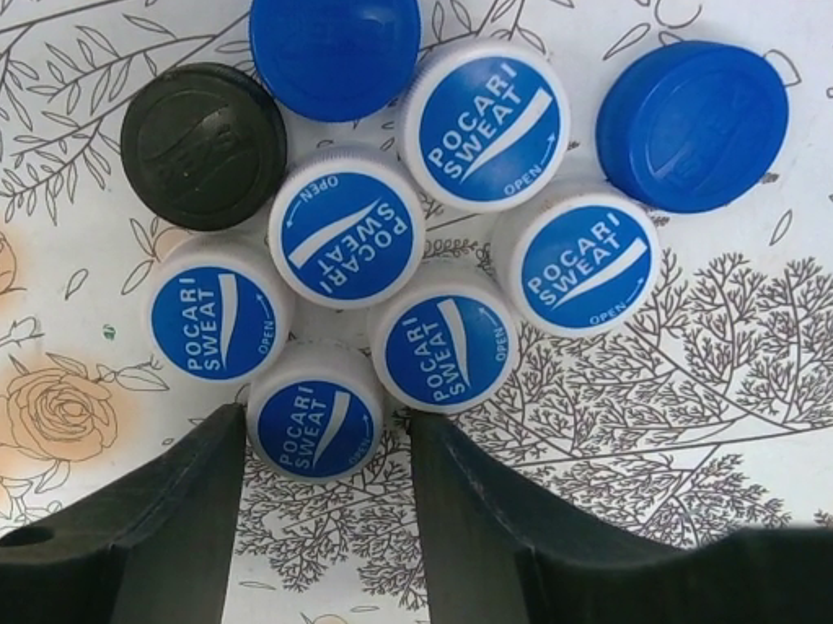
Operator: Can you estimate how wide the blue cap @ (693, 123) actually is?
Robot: About 3.2 centimetres.
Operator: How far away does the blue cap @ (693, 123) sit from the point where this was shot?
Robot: It's about 11.3 centimetres away.
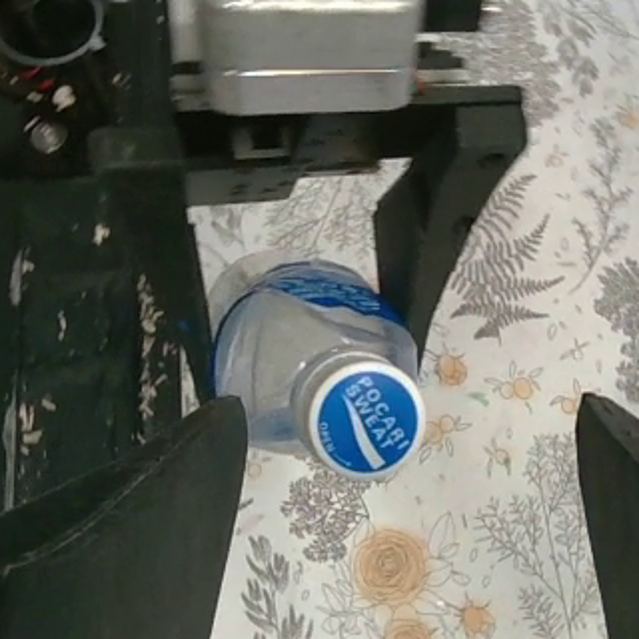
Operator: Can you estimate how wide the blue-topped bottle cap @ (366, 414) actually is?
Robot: About 2.9 centimetres.
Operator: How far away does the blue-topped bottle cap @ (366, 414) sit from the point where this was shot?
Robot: It's about 18.9 centimetres away.
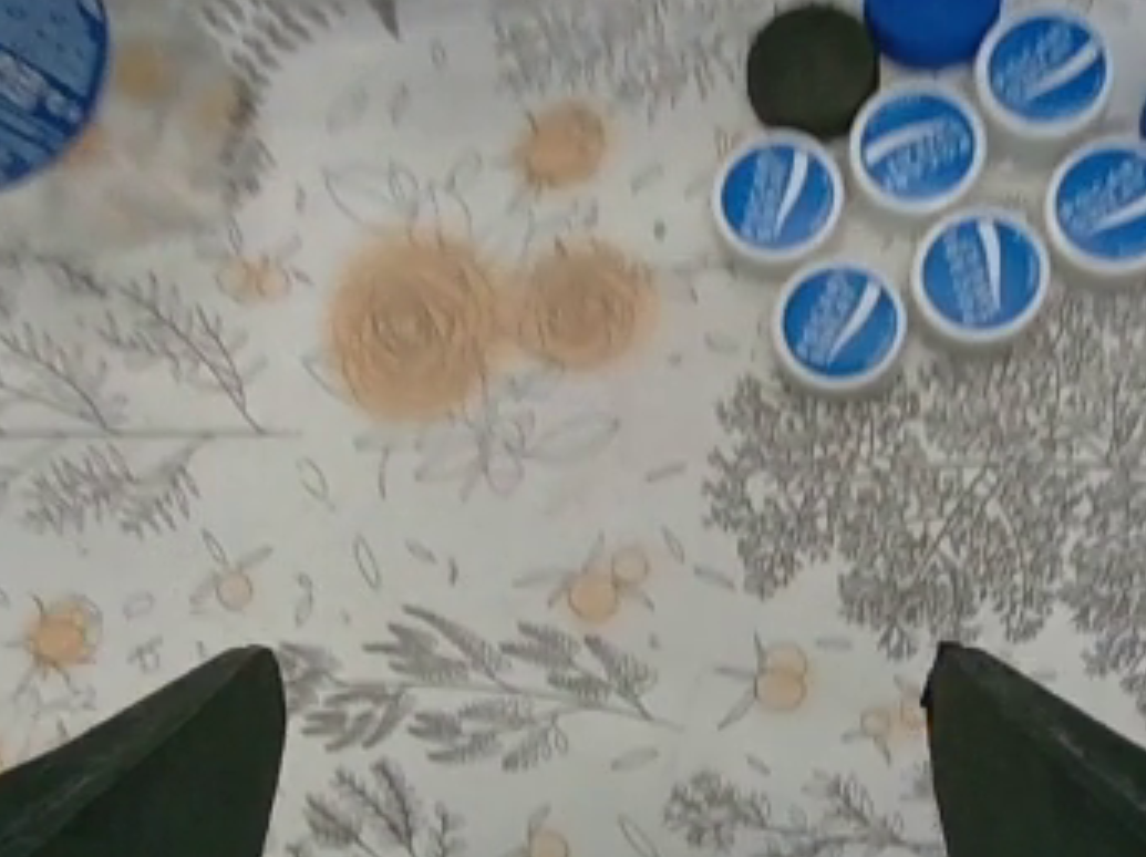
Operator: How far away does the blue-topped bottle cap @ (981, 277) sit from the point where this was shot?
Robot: It's about 27.6 centimetres away.
